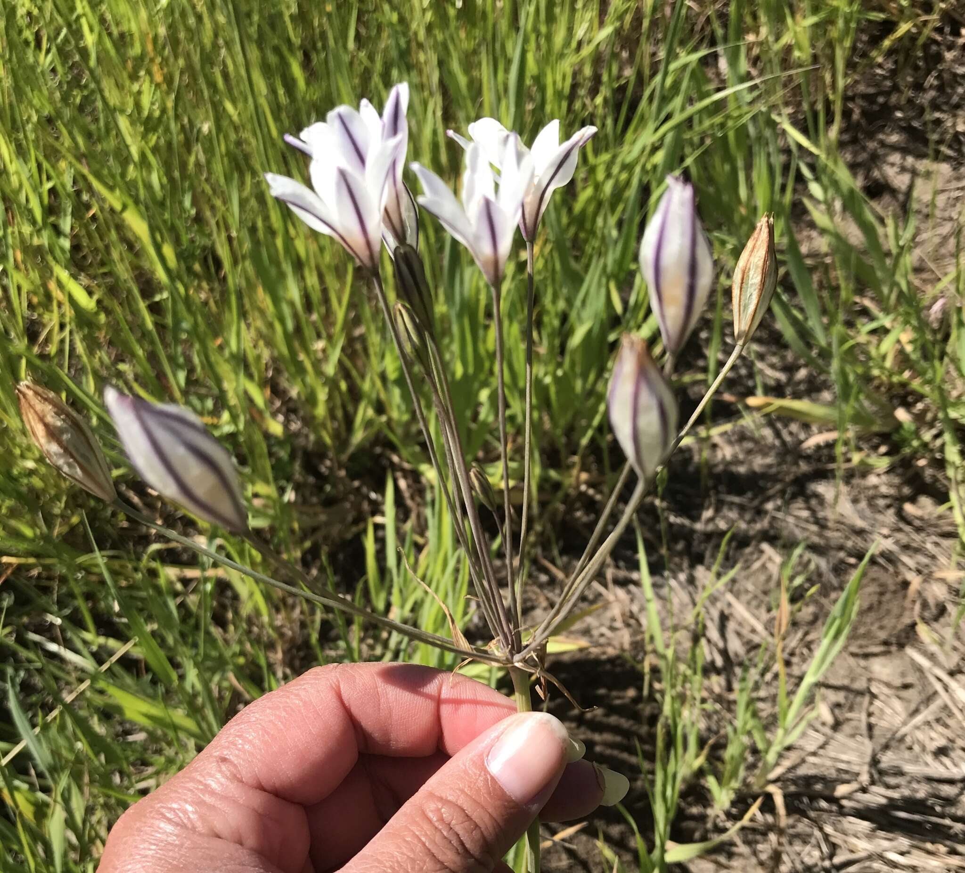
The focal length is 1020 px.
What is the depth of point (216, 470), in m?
0.132
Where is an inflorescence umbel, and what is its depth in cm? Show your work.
Position in the image: (411, 321)
Opposite edges: (87, 489), (770, 234)
Size in pixels = √((770 - 87)² + (489 - 234)²) = 729 px
Physical size ≈ 10.5 cm
Distance = focal length · physical size / size in pixels = 1020 · 10.5 / 729 = 14.7 cm
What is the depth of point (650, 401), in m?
0.124
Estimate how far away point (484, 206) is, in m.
0.145
